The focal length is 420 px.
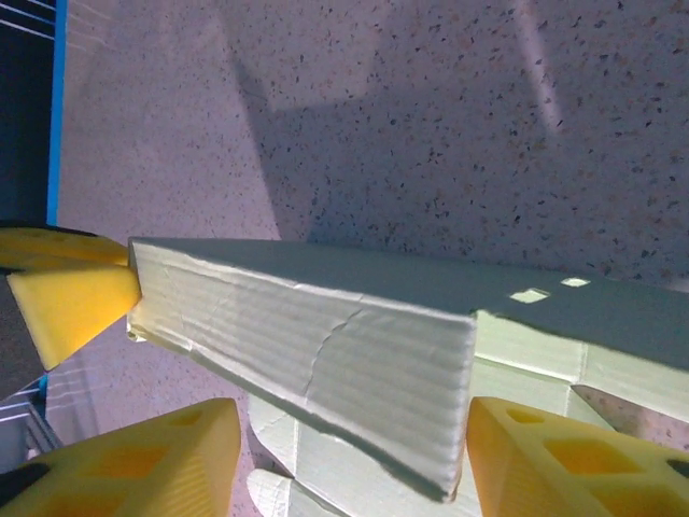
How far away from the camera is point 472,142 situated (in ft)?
0.583

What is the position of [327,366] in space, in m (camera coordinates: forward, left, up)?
(0.094, 0.004, -0.023)

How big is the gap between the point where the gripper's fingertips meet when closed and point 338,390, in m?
0.008

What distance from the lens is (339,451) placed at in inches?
8.92

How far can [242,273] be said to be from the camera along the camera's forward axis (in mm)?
117

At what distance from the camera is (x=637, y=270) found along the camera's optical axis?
14.1 centimetres

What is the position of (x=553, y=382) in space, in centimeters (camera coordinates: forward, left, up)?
(15.7, -7.8, -4.5)

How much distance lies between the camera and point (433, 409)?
7.6 cm

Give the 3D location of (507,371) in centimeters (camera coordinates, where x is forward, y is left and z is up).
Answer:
(16.8, -6.5, -4.3)

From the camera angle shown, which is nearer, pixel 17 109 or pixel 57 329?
pixel 57 329

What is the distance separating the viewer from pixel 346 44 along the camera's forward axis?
22.1 cm

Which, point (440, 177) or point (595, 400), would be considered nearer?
point (595, 400)

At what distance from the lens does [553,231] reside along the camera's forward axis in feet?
0.517

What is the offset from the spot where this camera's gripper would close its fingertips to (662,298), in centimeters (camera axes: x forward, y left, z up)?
(2.9, -9.1, 2.4)

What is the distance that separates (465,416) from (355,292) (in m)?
0.032

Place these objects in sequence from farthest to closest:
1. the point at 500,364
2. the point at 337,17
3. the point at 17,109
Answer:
1. the point at 17,109
2. the point at 337,17
3. the point at 500,364

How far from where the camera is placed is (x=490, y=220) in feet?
0.569

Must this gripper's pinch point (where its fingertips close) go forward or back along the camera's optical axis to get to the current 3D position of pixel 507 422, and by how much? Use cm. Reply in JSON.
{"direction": "back", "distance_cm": 1.7}

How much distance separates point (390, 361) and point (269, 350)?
41 mm

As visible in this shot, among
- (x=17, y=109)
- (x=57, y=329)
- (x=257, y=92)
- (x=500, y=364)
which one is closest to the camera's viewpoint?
(x=57, y=329)

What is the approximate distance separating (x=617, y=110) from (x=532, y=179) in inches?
1.37

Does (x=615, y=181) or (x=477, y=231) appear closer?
(x=615, y=181)

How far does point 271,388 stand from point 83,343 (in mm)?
82

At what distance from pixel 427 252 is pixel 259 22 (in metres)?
0.191

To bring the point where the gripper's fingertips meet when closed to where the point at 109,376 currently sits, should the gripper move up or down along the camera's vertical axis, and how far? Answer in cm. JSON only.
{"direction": "down", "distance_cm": 8.3}

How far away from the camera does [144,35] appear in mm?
371
